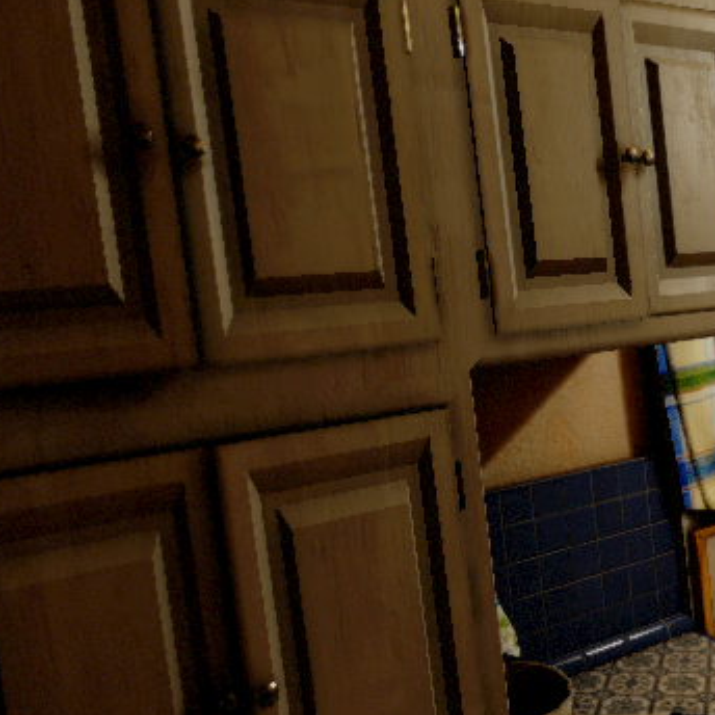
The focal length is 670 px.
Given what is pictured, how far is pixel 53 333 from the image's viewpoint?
27.9 inches

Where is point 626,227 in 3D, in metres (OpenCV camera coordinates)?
(0.40, -0.19, 0.95)

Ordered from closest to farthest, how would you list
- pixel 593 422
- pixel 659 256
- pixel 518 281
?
1. pixel 518 281
2. pixel 659 256
3. pixel 593 422

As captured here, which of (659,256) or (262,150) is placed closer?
(262,150)

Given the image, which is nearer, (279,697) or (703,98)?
(279,697)

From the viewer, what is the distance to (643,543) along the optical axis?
1520 millimetres

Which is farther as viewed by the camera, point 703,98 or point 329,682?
point 703,98

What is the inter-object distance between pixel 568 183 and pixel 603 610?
1.04 m

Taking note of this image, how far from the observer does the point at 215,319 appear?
77 centimetres

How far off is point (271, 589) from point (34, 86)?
573mm

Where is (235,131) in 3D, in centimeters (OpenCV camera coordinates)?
(-13, -25, 78)

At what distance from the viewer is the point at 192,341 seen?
727mm

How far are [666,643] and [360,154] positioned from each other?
4.46ft

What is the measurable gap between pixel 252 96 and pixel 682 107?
0.67m

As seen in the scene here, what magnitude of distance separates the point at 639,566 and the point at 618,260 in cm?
91

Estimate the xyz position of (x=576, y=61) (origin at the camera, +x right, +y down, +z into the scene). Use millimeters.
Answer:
(314, -416, 931)

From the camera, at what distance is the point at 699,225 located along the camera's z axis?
1008 millimetres

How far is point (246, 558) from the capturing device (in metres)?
0.75

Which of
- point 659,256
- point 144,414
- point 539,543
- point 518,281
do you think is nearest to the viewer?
point 144,414

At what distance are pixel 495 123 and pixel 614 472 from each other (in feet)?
3.10

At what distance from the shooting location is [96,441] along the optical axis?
73cm

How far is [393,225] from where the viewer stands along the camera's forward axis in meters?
0.85

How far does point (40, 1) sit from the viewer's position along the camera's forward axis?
0.71 meters
